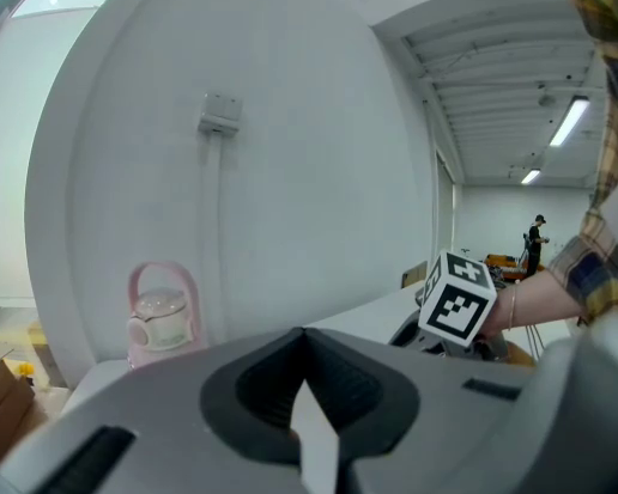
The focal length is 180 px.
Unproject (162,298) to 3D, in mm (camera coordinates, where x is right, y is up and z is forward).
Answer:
(-156, -56, 158)

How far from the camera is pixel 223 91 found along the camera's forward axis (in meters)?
0.311

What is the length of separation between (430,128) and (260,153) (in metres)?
2.025

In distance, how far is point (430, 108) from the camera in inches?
59.05

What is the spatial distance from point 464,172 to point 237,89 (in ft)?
16.536

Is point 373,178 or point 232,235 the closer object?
point 232,235

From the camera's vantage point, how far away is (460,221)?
3.904m

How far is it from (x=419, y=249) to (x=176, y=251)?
1511mm

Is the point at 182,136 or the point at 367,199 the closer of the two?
the point at 182,136

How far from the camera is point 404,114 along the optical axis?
999 millimetres

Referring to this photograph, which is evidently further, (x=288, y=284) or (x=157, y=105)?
(x=288, y=284)

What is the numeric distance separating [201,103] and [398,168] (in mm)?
983

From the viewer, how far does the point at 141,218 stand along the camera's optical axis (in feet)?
0.834

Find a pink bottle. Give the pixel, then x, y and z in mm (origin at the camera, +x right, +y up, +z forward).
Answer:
(162, 318), at (-147, -74, 146)

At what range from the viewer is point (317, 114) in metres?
0.499

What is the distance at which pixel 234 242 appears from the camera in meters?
0.381

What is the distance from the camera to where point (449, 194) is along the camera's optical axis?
338.7 cm

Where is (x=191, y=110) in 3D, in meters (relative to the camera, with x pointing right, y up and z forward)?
(-0.243, 0.283, 0.278)
